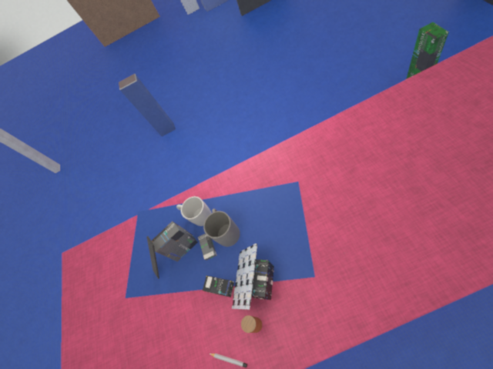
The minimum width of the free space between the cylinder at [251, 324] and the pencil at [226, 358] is 78 mm.
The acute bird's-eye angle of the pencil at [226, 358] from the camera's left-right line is 13°.
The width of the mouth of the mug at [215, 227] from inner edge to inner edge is 85 mm.
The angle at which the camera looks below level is 57°.
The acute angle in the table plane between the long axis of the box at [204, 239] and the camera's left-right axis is 69°.
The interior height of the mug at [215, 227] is 108 mm.
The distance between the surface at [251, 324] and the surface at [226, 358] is 144 mm.
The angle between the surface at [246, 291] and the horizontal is 53°.
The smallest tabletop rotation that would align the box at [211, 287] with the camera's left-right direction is 13°.
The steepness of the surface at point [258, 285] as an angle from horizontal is 0°.
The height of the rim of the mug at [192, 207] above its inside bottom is 82 mm.
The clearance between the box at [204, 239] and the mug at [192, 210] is 39 mm.
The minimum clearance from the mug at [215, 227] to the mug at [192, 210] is 33 mm.
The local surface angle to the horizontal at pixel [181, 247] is 90°.
